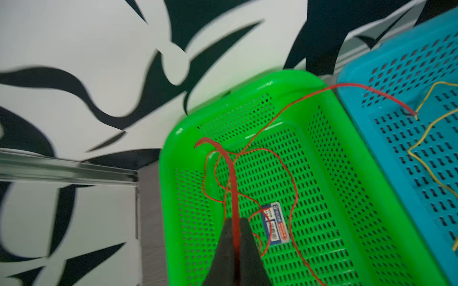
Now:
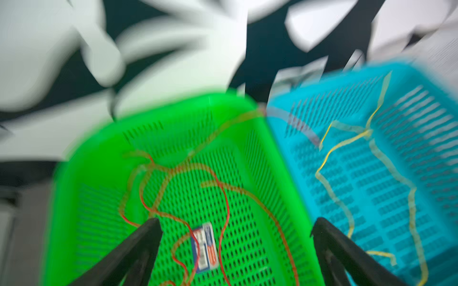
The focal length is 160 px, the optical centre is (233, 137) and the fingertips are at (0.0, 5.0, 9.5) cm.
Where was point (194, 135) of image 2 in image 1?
[254, 119]
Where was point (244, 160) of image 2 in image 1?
[309, 139]
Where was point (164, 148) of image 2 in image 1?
[229, 135]
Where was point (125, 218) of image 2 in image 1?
[206, 194]
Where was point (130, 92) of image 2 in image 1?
[198, 89]
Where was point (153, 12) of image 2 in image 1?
[211, 14]
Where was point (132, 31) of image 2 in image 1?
[195, 35]
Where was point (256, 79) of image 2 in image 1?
[319, 49]
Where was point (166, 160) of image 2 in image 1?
[231, 145]
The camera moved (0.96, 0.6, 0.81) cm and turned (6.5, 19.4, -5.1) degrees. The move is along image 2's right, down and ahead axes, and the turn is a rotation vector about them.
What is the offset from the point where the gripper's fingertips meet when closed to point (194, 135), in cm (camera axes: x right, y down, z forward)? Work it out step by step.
Same point in image 1: (254, 119)
Lens distortion: small
Corrected for the turn = (254, 119) rotated by (-6.5, -19.4, 5.1) degrees = (200, 137)
Shift in x = 200 - 194 = 6 px, too small to triangulate
Depth by eye: about 27.3 cm
Right of the camera = (x - centre x) * depth / focal length = (194 - 233) * 27.3 / 160 = -6.7 cm
Down from the camera = (y - centre y) * depth / focal length = (135 - 137) * 27.3 / 160 = -0.3 cm
From the fingertips = (right, down, depth) - fingertips = (-6.7, -0.3, 27.3) - (0.0, 5.0, 9.5) = (-6.7, -5.3, 17.8) cm
Between the fingers? no
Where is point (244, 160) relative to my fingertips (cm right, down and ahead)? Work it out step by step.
Same point in image 1: (309, 139)
Lens distortion: small
Corrected for the turn = (309, 139) rotated by (-6.5, -19.4, 5.1) degrees = (249, 160)
Shift in x = 249 - 244 = 5 px, too small to triangulate
Depth by eye: about 28.0 cm
Right of the camera: about 2.0 cm
Down from the camera: about 3.6 cm
From the fingertips = (right, down, depth) - fingertips = (2.0, 3.6, 28.0) - (0.0, 5.0, 9.5) = (2.0, -1.4, 18.5) cm
Between the fingers? no
